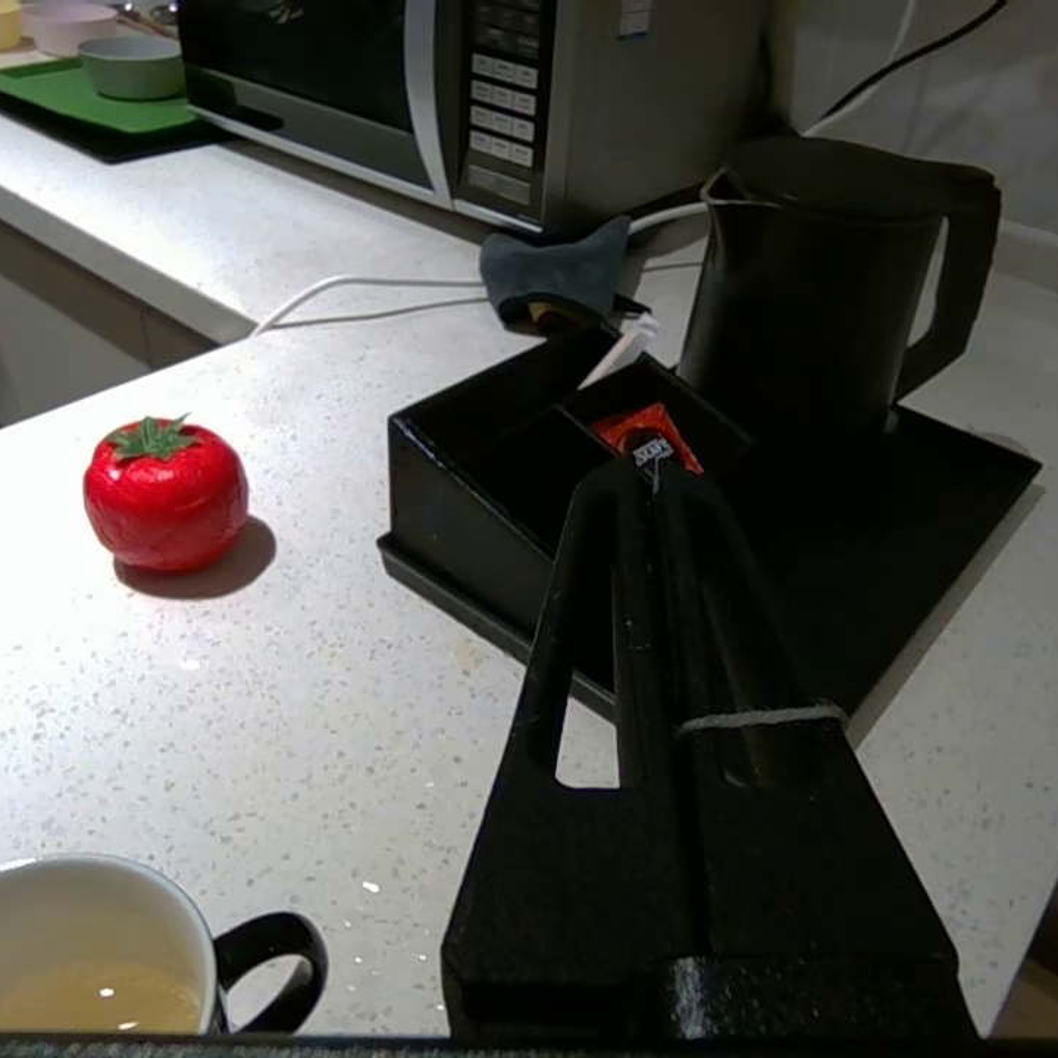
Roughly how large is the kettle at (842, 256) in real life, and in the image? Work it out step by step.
True size ≈ 16.1 cm
Edges: (818, 440), (858, 146)
Apparent size = √((858 − 818)² + (440 − 146)²) = 297 px
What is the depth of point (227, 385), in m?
0.631
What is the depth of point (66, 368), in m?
1.009
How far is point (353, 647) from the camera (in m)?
0.460
